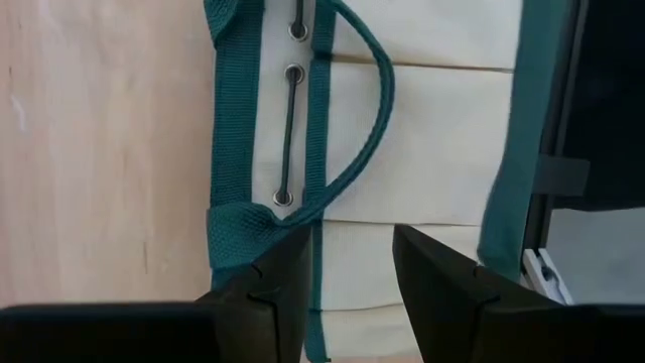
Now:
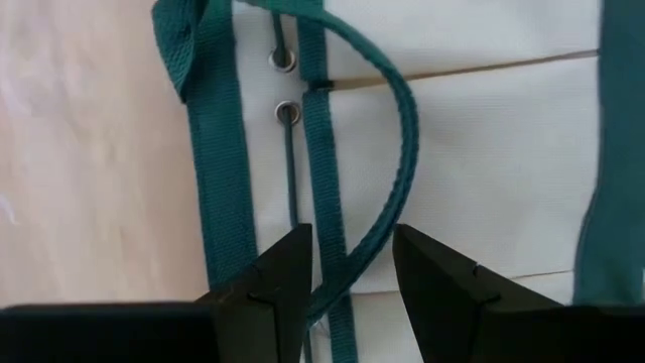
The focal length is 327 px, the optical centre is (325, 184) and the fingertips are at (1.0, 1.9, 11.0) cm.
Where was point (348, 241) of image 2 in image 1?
[327, 177]
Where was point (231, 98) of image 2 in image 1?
[253, 53]
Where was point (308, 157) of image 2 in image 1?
[307, 110]
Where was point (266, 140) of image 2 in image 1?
[274, 92]
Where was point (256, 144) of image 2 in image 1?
[265, 94]
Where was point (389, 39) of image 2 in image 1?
[384, 33]
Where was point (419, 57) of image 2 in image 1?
[403, 51]
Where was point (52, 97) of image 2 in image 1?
[85, 22]
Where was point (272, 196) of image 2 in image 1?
[271, 137]
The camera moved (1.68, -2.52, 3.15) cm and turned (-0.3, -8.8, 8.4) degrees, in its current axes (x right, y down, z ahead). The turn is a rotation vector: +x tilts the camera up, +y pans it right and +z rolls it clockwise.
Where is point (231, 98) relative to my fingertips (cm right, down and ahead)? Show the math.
Match in image 1: (253, 53)
Lens distortion: small
With the camera's turn undone = (253, 53) rotated by (0.3, 8.8, -8.4) degrees = (286, 62)
Shift in x = 286 - 231 = 55 px
Pixels from centre = 286 - 325 = -39 px
Depth = (focal length · move right - pixels from centre · move ahead) / shift = (327 · 1.68 - (-39) · 3.15) / 55 = (549.36 - (-122.85)) / 55 = 672.21 / 55 = 12.2 cm
Right of the camera = (x - centre x) · depth / focal length = (231 - 325) · 12.2 / 327 = -3.5 cm
Down from the camera = (y - centre y) · depth / focal length = (98 - 184) · 12.2 / 327 = -3.2 cm
From the fingertips = (right, down, depth) - fingertips = (-3.5, -3.2, 12.2) - (1.0, 1.9, 11.0) = (-4.5, -5.1, 1.2) cm
Between the fingers? no
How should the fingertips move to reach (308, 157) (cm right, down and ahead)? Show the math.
Match in image 1: (307, 110)
Lens distortion: small
With the camera's turn undone = (307, 110) rotated by (0.3, 8.8, -8.4) degrees = (346, 108)
Shift in y = 108 - 157 = -49 px
Pixels from centre = 108 - 184 = -76 px
Depth = (focal length · move down - pixels from centre · move ahead) / shift = (327 · (-2.52) - (-76) · 3.15) / (-49) = (-824.04 - (-239.4)) / (-49) = -584.64 / (-49) = 11.9 cm
Right of the camera = (x - centre x) · depth / focal length = (308 - 325) · 11.9 / 327 = -0.6 cm
Down from the camera = (y - centre y) · depth / focal length = (157 - 184) · 11.9 / 327 = -1.0 cm
From the fingertips = (right, down, depth) - fingertips = (-0.6, -1.0, 11.9) - (1.0, 1.9, 11.0) = (-1.6, -2.9, 0.9) cm
Between the fingers? no
